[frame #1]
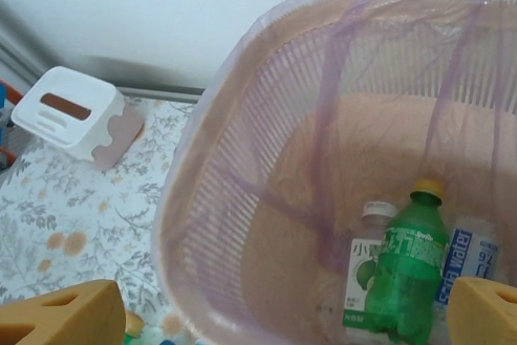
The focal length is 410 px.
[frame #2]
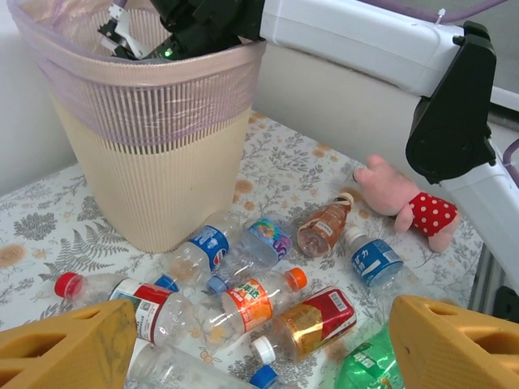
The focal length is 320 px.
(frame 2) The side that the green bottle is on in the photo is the right.
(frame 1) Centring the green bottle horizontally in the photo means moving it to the left.
